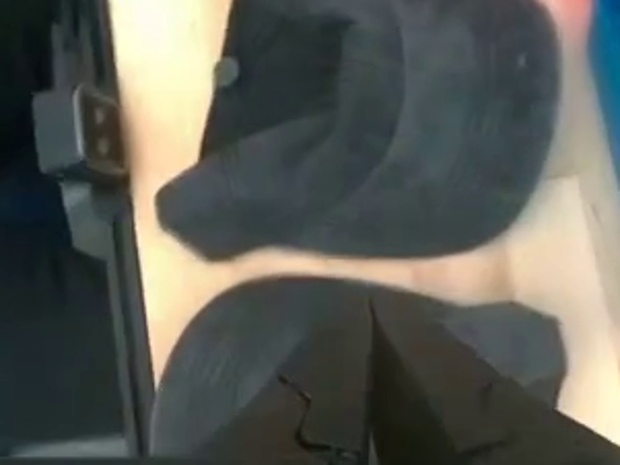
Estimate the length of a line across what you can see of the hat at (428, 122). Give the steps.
Physical span ≈ 18.6 cm
Edges: (216, 75), (545, 148)
Span in pixels = √((545 - 216)² + (148 - 75)²) = 337 px
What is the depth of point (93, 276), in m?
0.608
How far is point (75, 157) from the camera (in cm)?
34.5
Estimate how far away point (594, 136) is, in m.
0.349
